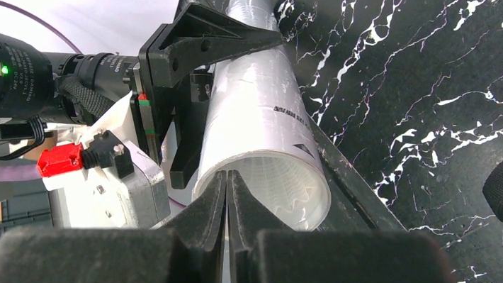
From the lens, the white shuttlecock at pixel 287,183 is about 17.3 cm away.
For the fingers to line up with the white shuttlecock at pixel 287,183, the hand should shift 3.4 cm to the right.
